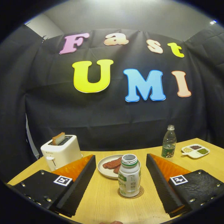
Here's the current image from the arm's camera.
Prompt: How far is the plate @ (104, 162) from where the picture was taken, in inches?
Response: 16.8 in.

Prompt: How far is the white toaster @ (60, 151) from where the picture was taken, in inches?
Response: 11.3 in.

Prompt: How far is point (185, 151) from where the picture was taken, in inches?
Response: 15.4 in.

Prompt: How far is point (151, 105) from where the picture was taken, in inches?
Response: 27.4 in.

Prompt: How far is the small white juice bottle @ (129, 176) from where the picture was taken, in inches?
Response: 5.6 in.

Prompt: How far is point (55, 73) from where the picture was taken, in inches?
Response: 25.5 in.

